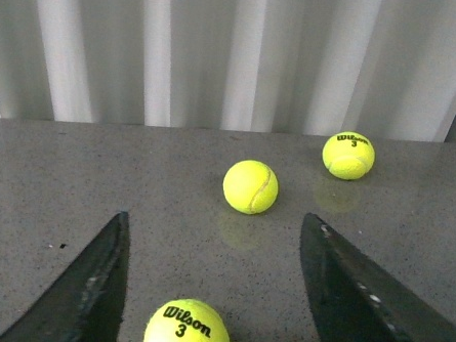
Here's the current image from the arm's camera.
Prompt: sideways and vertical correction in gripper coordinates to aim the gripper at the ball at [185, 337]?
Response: right: 1 mm, down: 208 mm

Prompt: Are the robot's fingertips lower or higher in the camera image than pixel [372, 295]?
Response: higher

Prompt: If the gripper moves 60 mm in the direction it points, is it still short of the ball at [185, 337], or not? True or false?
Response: true

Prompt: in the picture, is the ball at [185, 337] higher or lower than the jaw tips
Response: lower

